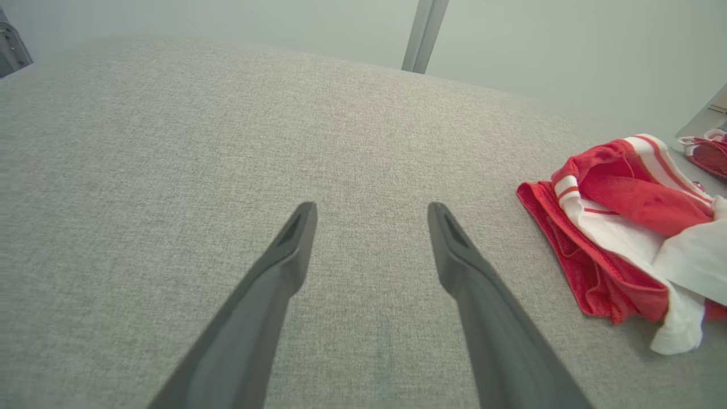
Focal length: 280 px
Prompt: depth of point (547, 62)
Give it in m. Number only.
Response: 0.745

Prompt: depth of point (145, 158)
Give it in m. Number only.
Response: 0.192

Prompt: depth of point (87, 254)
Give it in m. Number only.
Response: 0.142

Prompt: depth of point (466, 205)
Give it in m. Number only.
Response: 0.216

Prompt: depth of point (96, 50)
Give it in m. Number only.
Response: 0.313

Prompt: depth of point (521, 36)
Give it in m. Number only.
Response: 0.698

